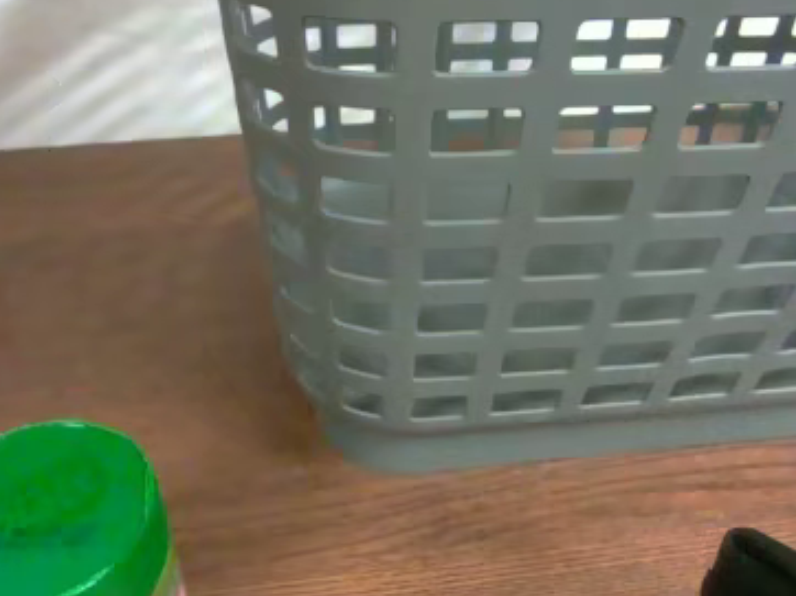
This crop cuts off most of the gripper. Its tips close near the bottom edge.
Work out how far left or right the container at (647, 170) is from the claw. (Unit: millimeters) Roughly is fine.
Answer: right: 86
In the photo, does the green-lidded jar appear to the left of the hand?
Answer: yep
